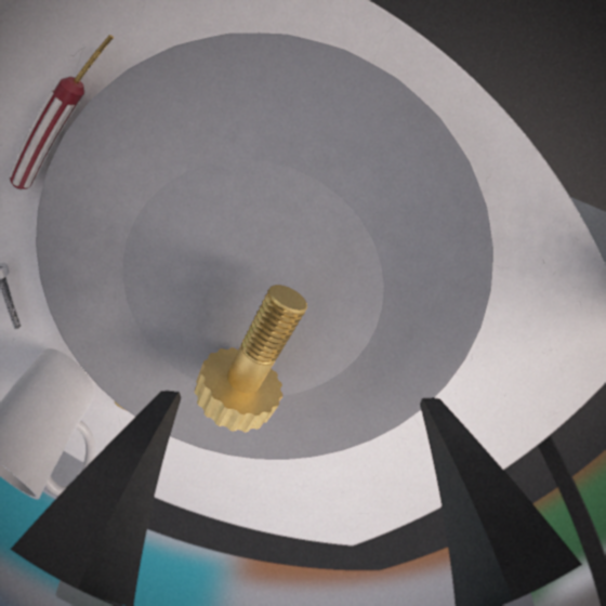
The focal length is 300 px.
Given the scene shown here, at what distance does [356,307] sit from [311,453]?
0.122m

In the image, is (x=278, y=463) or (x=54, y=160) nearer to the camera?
(x=54, y=160)

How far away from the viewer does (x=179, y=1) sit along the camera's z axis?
8.6cm

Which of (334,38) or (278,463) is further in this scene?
(278,463)

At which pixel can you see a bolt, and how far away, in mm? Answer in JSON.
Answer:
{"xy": [250, 366], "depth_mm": 144}

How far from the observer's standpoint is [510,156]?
0.399 ft

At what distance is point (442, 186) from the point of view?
118mm

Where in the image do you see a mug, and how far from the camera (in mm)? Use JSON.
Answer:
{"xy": [43, 421], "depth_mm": 151}

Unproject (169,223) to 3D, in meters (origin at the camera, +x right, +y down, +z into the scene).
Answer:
(-0.068, -0.041, 0.142)

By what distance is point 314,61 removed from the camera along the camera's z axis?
0.091 meters

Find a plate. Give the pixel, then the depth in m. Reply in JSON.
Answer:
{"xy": [255, 209], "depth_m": 0.139}

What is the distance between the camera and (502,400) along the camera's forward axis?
0.708ft

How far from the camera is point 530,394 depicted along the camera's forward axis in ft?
0.702

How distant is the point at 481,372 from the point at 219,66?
0.245m

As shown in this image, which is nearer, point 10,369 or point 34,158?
point 34,158

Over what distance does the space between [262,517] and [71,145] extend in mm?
443

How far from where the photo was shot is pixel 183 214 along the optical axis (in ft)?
0.458

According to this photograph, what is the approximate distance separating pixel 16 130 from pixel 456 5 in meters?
1.136

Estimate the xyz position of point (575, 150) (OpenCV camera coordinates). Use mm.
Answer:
(1043, -583, 729)

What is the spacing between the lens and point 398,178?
0.122m

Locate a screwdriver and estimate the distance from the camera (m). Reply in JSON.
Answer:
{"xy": [50, 124], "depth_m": 0.100}
